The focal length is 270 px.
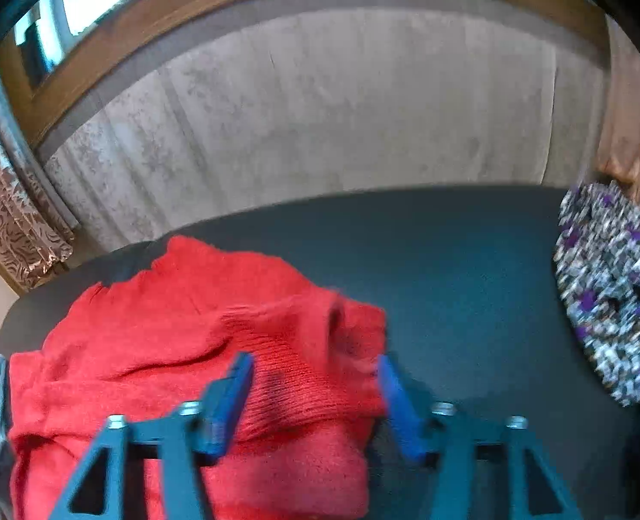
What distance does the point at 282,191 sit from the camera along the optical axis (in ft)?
1.72

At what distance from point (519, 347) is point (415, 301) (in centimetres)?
8.9

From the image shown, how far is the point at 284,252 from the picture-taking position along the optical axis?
253mm

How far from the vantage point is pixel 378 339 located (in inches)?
6.43

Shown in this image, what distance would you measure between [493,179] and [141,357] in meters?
0.65

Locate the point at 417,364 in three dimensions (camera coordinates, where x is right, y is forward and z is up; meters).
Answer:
(0.063, 0.153, -0.066)

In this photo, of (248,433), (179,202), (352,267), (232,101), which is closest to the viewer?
(248,433)

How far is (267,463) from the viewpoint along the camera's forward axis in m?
0.10

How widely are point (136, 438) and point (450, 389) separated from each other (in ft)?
0.54

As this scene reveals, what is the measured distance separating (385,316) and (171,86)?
50.3 centimetres

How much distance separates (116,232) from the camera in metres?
0.58

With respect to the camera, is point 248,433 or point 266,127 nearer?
point 248,433

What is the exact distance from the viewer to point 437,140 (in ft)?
1.40

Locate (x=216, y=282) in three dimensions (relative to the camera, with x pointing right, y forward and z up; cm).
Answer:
(-8.8, 21.3, -1.8)

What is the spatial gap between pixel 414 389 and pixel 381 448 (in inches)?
2.65

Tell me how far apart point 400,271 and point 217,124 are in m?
0.41

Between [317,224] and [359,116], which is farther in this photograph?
[359,116]

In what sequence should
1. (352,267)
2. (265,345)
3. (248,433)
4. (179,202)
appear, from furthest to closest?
(179,202), (352,267), (265,345), (248,433)

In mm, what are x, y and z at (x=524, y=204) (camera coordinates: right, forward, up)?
(241, 243, 73)

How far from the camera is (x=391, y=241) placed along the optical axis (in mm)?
237

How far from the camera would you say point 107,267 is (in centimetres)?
32.4

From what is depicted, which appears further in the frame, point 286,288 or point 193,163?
point 193,163

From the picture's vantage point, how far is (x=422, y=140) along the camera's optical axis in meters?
0.43
